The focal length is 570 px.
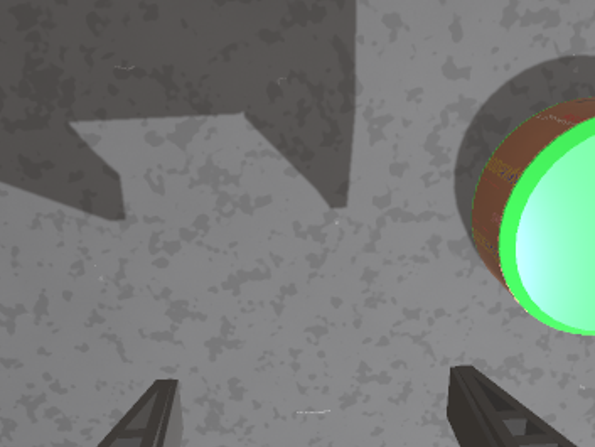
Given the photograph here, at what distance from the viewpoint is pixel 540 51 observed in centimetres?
21.0

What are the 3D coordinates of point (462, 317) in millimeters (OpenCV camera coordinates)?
(71, 40, 246)

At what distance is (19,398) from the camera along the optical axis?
0.798 ft

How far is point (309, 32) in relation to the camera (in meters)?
0.201

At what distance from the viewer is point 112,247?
223mm

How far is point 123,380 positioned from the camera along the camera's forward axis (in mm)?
244

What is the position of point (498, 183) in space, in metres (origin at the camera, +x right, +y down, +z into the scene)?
(0.072, -0.015, 0.205)

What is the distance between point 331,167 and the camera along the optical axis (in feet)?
0.718

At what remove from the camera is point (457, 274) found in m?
0.239

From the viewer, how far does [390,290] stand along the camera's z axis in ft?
0.785

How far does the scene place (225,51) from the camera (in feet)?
0.659
